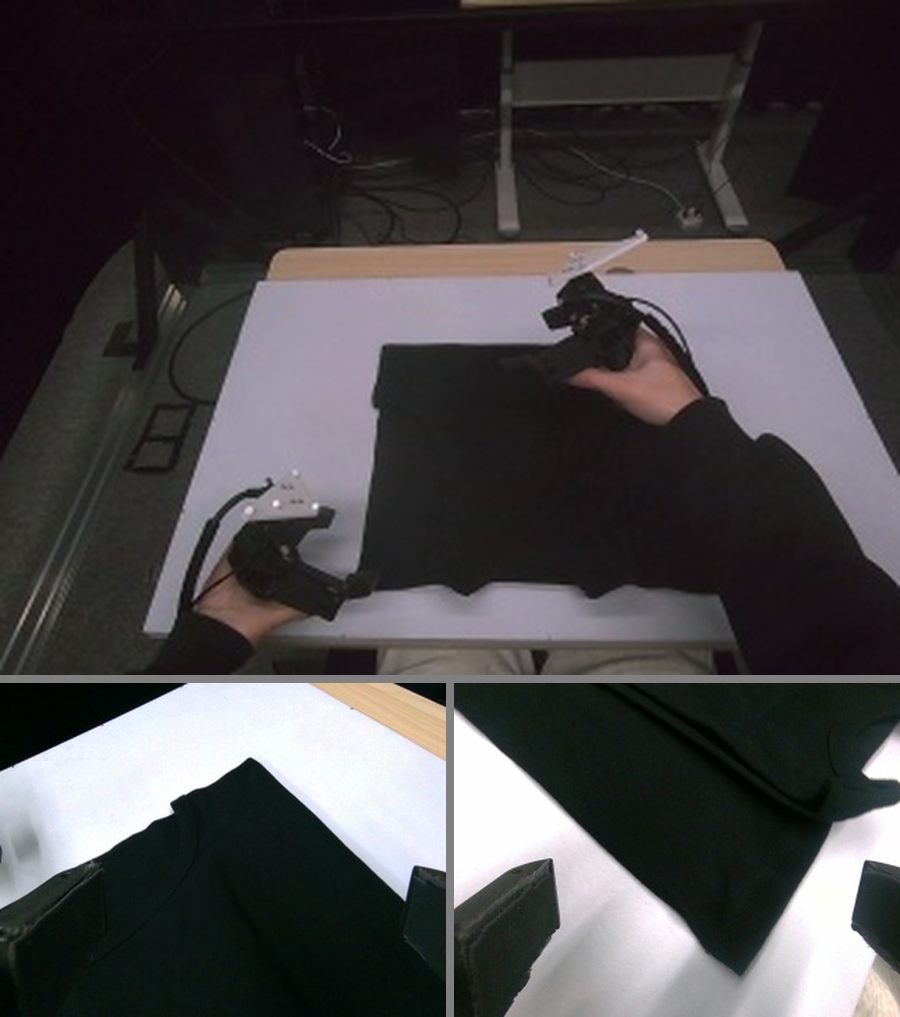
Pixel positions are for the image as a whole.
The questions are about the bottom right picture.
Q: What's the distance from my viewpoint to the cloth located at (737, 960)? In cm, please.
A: 12.1 centimeters
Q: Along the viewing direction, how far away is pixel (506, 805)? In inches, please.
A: 5.3 inches
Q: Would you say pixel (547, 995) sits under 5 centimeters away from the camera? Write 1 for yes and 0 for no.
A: 0
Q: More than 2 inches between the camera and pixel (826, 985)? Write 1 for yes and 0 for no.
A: 1
